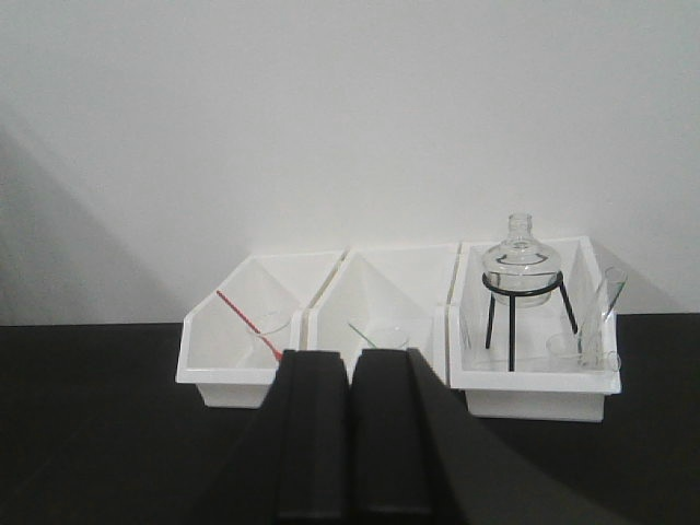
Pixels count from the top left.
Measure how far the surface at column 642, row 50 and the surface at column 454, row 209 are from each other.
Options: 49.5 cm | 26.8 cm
26.8 cm
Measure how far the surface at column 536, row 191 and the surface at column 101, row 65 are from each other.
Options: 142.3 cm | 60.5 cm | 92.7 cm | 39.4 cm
60.5 cm
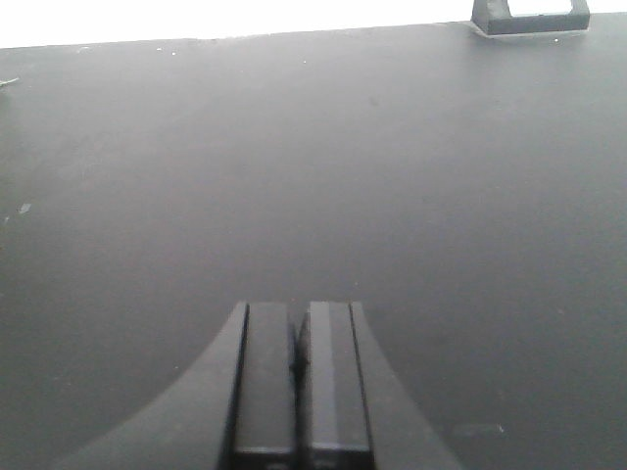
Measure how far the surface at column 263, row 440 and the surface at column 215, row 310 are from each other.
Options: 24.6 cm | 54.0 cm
24.6 cm
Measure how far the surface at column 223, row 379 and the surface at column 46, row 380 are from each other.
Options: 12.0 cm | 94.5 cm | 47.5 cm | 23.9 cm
23.9 cm
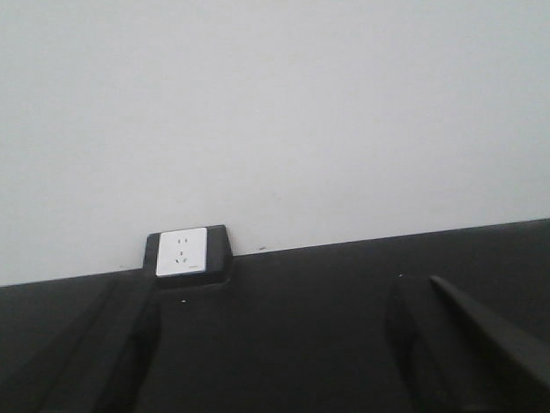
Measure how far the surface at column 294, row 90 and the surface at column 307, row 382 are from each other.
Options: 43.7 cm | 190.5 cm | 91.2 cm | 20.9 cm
43.7 cm
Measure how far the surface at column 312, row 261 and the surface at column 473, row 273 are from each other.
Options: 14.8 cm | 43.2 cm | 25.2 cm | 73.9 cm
25.2 cm
